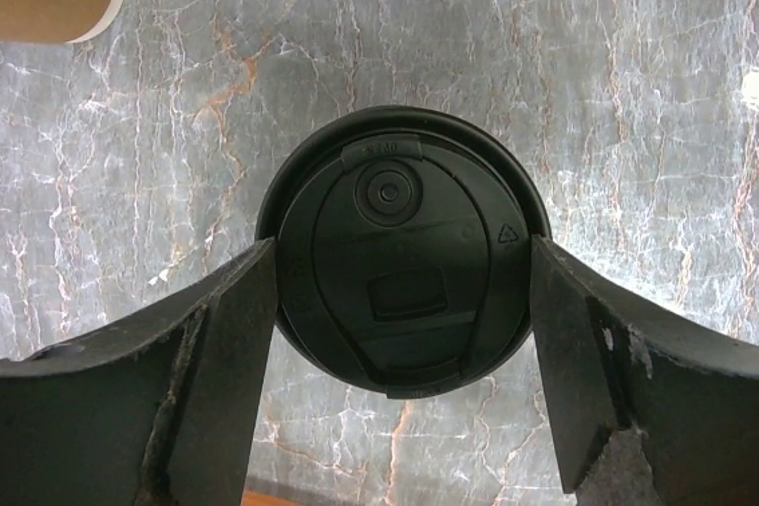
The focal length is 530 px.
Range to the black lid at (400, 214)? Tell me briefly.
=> Around 14.1 cm.
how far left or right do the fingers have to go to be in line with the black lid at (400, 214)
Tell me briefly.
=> 0.1 cm to the left, roughly.
